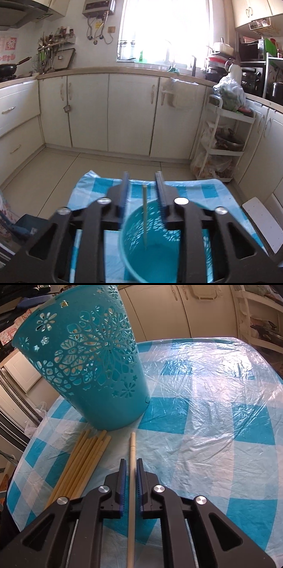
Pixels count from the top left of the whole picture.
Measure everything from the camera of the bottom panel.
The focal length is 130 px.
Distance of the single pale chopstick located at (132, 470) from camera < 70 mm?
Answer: Nope.
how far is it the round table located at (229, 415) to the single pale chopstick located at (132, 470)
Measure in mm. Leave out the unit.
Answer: 124
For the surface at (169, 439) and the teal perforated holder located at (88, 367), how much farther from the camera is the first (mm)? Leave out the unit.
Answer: 40
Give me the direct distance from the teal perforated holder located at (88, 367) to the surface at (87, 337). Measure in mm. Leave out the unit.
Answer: 27
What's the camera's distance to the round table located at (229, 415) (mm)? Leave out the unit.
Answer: 129
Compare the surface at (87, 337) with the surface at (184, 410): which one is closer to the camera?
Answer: surface at (87, 337)
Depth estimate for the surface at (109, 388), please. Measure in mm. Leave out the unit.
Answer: 121
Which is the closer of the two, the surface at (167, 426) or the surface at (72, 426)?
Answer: surface at (167, 426)
